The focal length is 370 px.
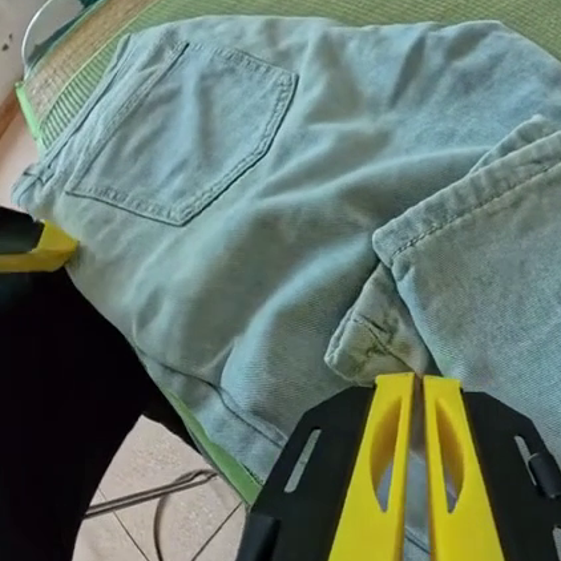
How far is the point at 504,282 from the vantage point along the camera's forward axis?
0.184m

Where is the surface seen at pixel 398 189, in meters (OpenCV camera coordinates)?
(0.071, -0.061, 0.235)

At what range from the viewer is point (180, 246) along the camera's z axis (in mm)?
301

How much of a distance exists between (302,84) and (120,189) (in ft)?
0.623

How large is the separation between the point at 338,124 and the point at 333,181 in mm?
53

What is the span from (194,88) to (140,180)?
0.104 metres

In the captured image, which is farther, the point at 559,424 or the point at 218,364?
the point at 218,364

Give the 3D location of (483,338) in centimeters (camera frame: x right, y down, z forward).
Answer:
(10.8, 2.8, 17.9)

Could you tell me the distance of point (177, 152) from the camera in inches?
13.70

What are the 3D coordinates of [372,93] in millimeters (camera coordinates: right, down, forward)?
(59, -145, 273)

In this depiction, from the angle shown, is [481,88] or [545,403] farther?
[481,88]

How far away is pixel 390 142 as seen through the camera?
0.251 m

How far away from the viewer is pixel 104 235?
0.349 metres

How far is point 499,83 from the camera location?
0.795 feet

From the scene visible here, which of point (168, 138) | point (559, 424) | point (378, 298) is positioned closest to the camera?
point (559, 424)

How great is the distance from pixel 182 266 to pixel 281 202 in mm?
87

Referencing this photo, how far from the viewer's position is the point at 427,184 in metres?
0.228

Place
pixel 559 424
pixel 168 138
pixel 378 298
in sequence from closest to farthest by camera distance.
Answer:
1. pixel 559 424
2. pixel 378 298
3. pixel 168 138

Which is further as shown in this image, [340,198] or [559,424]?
[340,198]

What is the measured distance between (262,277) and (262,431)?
98 mm

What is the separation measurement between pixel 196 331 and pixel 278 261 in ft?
0.241

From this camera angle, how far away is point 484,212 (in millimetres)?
200

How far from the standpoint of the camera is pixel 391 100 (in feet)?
0.867
